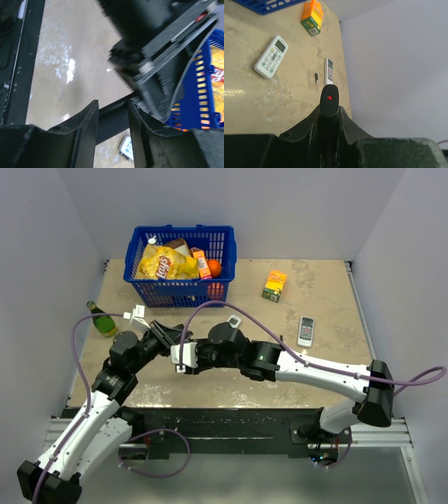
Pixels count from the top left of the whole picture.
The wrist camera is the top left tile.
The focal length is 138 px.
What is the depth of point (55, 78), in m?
0.350
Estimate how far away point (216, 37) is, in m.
0.422
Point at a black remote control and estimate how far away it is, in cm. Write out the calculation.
Position in the image: (112, 121)
Edge pixels: (108, 104), (122, 131)
Span in pixels = √((122 - 108)² + (131 - 104)²) = 30 px
Physical span ≈ 3.5 cm
Depth = focal length × physical span / span in pixels = 138 × 3.5 / 30 = 16.1 cm
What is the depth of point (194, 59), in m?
0.400
